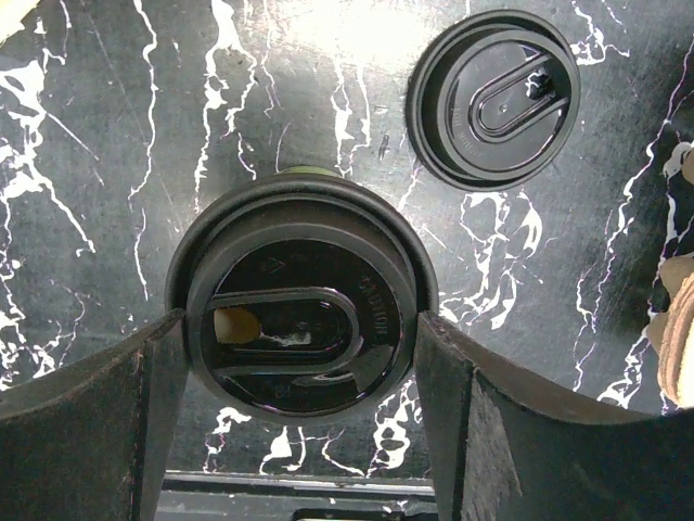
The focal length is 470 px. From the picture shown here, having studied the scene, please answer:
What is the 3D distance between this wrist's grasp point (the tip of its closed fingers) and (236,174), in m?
0.125

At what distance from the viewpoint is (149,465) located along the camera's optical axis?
0.355ft

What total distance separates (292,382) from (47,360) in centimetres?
20.5

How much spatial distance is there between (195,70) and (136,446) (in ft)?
0.606

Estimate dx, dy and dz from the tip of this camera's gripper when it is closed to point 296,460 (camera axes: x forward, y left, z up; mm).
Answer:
(174, 21, -119)

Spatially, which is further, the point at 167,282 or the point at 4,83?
the point at 4,83

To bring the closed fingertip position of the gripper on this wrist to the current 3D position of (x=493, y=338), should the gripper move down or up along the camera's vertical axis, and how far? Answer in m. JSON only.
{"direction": "down", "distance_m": 0.031}

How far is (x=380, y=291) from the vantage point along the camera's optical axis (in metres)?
0.138

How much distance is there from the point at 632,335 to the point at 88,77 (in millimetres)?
357

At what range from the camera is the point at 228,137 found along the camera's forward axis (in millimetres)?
239

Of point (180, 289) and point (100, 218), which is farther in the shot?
point (100, 218)

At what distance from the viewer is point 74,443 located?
2.97 inches

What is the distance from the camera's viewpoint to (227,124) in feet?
0.777

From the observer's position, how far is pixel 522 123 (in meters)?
0.237

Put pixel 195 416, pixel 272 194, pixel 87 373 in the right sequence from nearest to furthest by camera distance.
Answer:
1. pixel 87 373
2. pixel 272 194
3. pixel 195 416

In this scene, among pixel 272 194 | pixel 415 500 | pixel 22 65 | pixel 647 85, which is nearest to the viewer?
pixel 272 194

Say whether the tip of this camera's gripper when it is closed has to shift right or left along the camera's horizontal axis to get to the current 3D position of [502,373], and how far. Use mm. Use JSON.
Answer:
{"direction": "right", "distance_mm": 45}

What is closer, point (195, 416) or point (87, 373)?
point (87, 373)

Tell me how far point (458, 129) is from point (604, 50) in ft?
0.299

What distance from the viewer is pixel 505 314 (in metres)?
0.300

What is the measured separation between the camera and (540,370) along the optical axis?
1.047 feet

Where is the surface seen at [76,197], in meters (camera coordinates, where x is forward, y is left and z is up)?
(0.239, 0.142, 0.033)

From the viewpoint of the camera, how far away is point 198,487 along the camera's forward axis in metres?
0.323

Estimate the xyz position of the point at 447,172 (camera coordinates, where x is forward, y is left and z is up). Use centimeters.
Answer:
(25.8, -5.4, 4.8)

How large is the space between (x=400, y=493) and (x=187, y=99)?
0.985 feet

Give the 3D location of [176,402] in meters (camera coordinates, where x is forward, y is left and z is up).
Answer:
(0.130, 0.048, -0.040)
